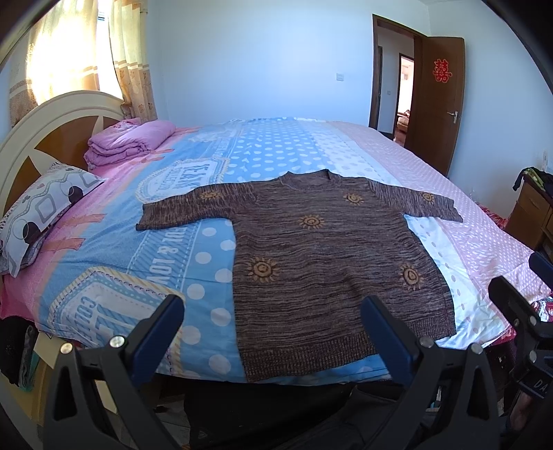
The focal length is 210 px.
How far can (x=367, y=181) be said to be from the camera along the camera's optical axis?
21.96 inches

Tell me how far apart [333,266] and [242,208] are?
25.1 cm

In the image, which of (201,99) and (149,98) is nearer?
(149,98)

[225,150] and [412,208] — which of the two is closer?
[412,208]

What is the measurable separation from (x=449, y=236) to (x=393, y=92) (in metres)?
4.52

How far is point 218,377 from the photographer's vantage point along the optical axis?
240mm

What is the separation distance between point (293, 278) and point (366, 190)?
0.36 metres

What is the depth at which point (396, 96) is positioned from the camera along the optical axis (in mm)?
3116

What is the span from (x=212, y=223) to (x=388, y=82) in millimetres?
4703

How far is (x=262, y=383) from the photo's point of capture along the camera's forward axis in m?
0.24

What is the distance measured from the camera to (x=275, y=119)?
56.51 inches

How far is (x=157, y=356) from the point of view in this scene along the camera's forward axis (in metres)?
0.07

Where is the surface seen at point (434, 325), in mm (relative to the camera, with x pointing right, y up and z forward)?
(283, -155, 257)

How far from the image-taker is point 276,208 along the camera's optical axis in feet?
1.61

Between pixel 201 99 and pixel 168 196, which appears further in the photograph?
pixel 201 99

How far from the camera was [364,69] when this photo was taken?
1.75 meters

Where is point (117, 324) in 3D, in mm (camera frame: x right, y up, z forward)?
(-244, -143, 251)
